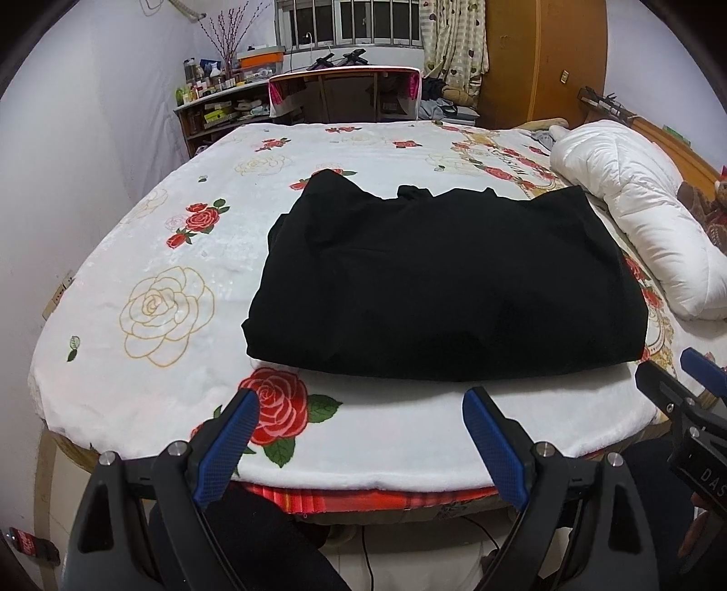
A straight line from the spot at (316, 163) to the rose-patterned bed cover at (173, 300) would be 58.4 centimetres long.
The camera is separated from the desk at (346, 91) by 146.2 centimetres.
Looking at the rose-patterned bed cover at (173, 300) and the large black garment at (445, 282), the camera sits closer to the large black garment.
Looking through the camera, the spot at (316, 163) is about 74.3 centimetres away.
